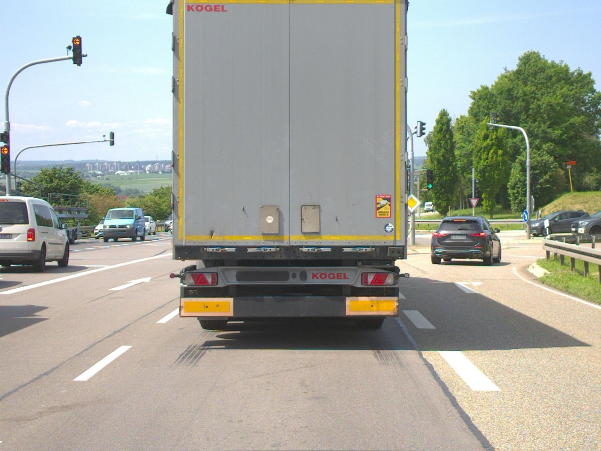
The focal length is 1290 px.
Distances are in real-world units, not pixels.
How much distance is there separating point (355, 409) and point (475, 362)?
364cm

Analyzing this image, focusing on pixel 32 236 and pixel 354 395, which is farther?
pixel 32 236

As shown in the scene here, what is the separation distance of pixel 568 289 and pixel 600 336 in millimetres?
9933

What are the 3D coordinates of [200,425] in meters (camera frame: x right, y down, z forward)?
(-0.72, 1.42, 9.21)

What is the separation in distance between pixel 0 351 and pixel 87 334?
6.40ft

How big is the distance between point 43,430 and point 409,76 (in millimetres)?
6372

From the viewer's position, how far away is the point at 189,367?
1308 centimetres

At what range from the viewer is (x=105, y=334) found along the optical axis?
52.2 ft

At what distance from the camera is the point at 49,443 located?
844cm

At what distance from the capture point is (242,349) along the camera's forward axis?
14.2m

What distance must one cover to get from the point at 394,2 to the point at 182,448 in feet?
22.4

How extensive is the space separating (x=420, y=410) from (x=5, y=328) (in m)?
8.01

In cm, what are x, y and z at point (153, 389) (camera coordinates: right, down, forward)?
(-128, 142, 1121)

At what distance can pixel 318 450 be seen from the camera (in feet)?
27.0

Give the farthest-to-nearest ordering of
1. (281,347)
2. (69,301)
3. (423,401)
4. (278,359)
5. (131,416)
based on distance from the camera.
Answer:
(69,301) → (281,347) → (278,359) → (423,401) → (131,416)

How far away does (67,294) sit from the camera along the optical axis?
23.2 meters

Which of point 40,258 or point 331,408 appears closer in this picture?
point 331,408

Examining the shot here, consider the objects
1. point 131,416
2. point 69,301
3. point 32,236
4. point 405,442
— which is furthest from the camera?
point 32,236

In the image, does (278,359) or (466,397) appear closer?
(466,397)

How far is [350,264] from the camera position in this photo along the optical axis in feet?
53.7

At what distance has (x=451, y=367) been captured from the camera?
12.8 metres

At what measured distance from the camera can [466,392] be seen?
11.0 m

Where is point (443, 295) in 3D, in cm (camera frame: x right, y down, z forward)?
(262, 128, 2358)
